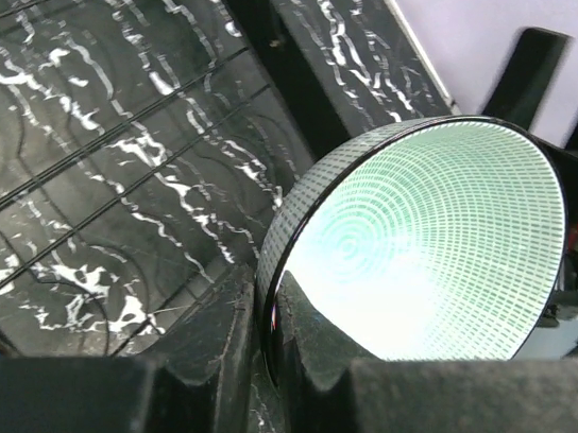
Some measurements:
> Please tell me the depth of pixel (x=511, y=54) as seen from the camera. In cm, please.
approx. 22.7 cm
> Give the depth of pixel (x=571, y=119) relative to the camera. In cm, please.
approx. 66.2 cm
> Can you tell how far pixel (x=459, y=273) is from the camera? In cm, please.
approx. 17.5 cm
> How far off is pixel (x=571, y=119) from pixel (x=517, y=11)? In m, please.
approx. 0.179 m
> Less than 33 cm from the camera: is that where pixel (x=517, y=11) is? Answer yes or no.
no
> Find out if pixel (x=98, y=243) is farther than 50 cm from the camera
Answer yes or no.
no
